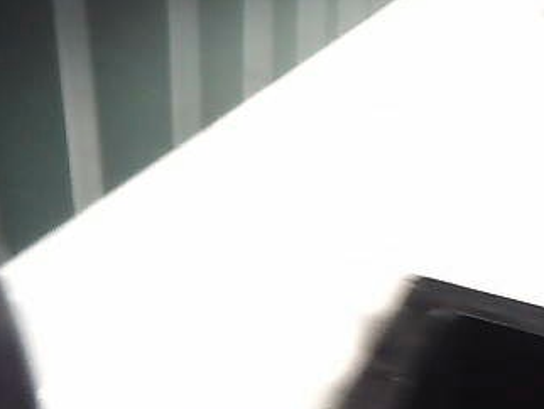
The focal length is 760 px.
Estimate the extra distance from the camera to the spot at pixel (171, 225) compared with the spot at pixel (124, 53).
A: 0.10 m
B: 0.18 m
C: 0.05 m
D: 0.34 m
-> C
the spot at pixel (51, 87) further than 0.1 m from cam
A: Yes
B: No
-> A
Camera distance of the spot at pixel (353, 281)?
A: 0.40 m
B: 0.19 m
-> A
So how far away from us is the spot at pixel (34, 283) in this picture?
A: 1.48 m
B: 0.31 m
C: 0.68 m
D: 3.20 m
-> B
